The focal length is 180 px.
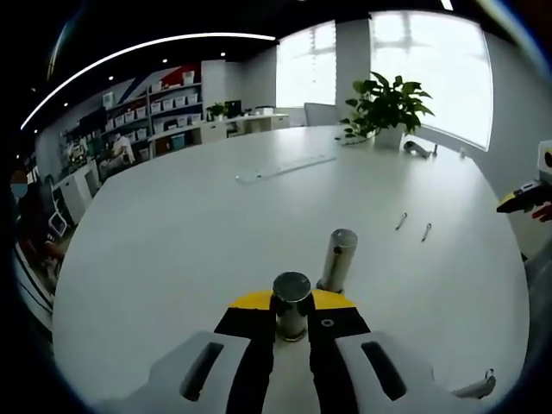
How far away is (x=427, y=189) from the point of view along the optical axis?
347 mm

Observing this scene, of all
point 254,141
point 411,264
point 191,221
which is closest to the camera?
point 411,264

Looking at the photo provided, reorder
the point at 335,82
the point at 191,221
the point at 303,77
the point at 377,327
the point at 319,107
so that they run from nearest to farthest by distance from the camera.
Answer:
the point at 377,327
the point at 191,221
the point at 319,107
the point at 335,82
the point at 303,77

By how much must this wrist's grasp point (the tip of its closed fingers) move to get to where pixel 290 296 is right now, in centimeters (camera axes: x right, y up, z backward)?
(-0.3, 1.5, 3.0)

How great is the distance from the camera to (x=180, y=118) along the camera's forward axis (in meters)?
3.611

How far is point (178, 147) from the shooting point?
3.762 metres

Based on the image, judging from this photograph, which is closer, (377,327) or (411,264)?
(377,327)

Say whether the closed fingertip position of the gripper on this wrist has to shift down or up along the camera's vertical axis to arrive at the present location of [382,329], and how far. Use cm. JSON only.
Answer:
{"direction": "down", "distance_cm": 4.1}

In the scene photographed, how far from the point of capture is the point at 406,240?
207mm

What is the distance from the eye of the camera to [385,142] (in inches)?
28.06

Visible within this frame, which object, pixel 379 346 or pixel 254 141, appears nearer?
pixel 379 346

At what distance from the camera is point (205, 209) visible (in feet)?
0.899

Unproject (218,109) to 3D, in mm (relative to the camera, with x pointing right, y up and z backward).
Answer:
(-1185, 1702, -2576)

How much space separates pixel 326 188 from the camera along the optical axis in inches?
13.10

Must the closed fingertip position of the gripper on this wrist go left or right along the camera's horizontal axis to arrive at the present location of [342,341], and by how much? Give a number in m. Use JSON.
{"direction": "right", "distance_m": 0.017}

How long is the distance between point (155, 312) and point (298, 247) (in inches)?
6.78

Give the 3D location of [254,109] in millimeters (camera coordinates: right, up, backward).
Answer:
(-724, 2092, -3327)

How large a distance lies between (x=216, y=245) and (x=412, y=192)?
1.260 feet

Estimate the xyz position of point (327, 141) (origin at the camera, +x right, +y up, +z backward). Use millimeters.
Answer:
(165, 301, -734)

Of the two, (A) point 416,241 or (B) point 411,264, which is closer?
(B) point 411,264

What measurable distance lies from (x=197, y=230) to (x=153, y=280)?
0.096 metres

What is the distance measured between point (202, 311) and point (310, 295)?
10.5 centimetres

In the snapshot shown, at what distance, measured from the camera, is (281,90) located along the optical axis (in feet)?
11.403

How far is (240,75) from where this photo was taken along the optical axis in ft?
13.814

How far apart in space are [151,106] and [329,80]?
416.3cm

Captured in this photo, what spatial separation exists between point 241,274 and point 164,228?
0.155 m

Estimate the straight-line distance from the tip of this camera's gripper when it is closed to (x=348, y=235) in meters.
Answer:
0.056
